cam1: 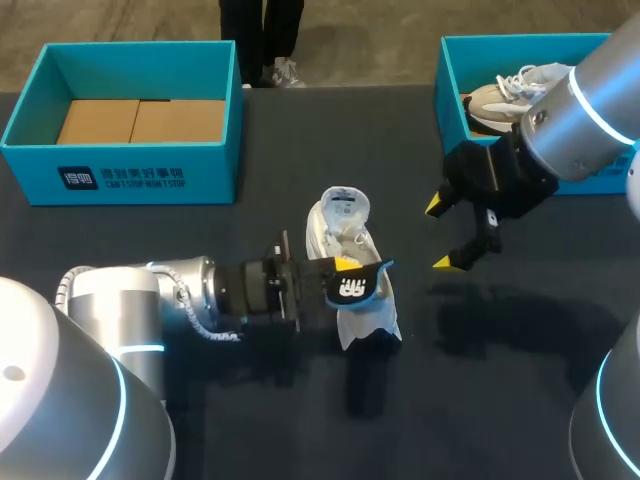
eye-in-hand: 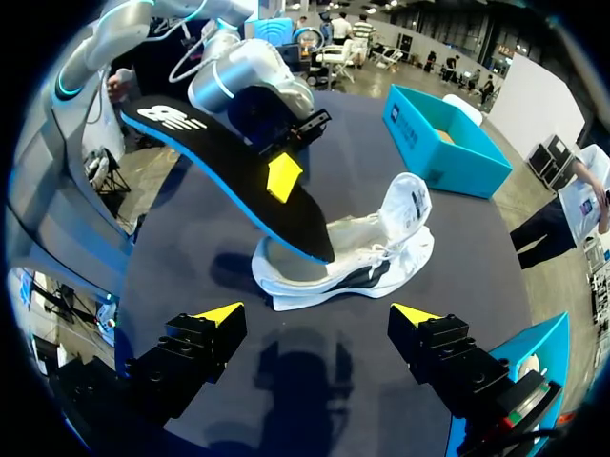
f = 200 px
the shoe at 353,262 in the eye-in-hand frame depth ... 216 millimetres
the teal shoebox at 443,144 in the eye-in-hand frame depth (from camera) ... 320 millimetres
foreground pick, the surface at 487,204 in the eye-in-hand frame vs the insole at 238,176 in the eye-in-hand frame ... The insole at 238,176 in the eye-in-hand frame
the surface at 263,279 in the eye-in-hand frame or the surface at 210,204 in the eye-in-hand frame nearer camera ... The surface at 263,279 in the eye-in-hand frame
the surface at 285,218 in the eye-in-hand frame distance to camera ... 158 millimetres
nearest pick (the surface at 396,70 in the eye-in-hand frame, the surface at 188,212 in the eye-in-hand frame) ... The surface at 188,212 in the eye-in-hand frame
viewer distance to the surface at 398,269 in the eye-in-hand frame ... 272 millimetres
